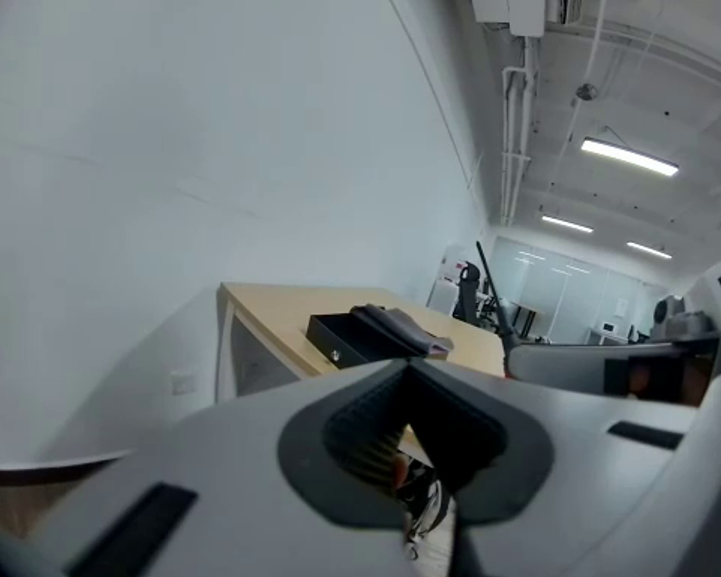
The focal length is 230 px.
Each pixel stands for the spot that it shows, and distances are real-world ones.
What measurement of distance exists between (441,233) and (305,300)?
5.511 ft

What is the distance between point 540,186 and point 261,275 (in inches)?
192.89

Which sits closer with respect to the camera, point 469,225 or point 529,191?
point 469,225

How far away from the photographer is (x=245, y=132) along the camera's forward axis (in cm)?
52.2

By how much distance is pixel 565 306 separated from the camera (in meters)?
3.557

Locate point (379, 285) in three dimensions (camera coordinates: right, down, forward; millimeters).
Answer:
(122, -17, 1441)

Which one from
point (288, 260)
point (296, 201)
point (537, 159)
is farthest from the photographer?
point (537, 159)

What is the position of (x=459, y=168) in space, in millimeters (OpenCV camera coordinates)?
(940, -1161, 1849)

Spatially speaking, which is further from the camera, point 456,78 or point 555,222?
point 555,222

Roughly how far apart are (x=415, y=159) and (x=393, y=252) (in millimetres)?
613

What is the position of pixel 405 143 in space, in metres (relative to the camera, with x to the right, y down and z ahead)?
(0.230, -0.810, 1.079)

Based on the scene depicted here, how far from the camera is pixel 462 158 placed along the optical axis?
1812mm

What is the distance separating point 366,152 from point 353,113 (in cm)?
18.7

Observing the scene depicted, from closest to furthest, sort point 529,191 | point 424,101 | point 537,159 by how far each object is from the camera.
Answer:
point 424,101, point 537,159, point 529,191

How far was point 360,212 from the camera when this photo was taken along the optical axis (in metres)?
1.033

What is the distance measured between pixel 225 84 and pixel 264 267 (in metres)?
0.559

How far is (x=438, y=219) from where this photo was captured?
1.848 metres

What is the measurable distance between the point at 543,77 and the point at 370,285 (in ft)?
9.858

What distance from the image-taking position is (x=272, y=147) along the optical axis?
60.2cm

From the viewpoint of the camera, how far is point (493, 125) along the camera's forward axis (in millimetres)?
2345

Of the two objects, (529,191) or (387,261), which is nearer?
(387,261)

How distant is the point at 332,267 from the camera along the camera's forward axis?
1.034 meters

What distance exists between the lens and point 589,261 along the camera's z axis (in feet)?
10.639
